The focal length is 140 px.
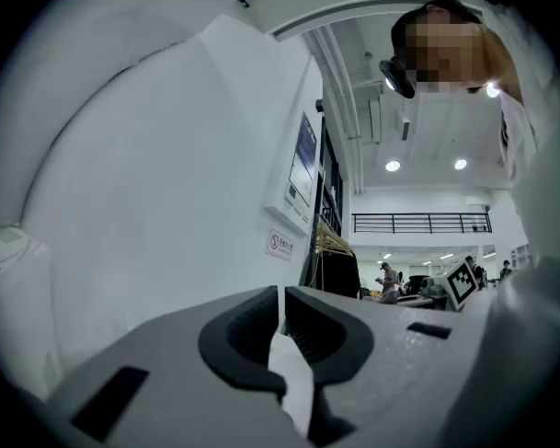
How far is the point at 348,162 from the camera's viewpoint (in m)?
4.69

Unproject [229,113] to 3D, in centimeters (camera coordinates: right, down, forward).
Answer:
(-17.1, -37.1, 37.6)

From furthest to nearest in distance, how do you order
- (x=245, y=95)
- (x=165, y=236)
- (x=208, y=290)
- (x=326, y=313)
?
(x=245, y=95) > (x=208, y=290) > (x=165, y=236) > (x=326, y=313)

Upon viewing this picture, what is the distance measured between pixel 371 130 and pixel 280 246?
552.3cm

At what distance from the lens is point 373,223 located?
17.754 ft

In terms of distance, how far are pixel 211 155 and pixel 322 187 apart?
2088 mm

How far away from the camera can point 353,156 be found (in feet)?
14.55

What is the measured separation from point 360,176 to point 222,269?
6.26 m

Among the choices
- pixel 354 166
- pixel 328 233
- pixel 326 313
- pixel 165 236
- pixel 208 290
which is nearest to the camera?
pixel 326 313

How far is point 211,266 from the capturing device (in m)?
0.36

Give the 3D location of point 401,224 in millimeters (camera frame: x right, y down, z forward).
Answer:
(5200, 68, 4832)

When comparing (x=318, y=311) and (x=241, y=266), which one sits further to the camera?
(x=241, y=266)

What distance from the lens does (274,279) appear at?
63.6 centimetres

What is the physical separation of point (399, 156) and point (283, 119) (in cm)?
607.0

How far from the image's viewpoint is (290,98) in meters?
0.77

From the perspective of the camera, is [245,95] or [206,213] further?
[245,95]

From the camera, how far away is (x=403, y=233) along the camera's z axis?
4.73 metres

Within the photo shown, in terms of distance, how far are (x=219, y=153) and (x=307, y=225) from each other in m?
0.65

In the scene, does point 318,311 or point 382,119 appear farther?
point 382,119

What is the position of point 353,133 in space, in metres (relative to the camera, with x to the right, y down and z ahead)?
(2.368, -2.896, 3.668)

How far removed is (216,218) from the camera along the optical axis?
0.37 metres

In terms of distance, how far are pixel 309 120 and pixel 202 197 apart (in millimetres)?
1079

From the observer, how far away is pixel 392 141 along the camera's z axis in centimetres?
370.7
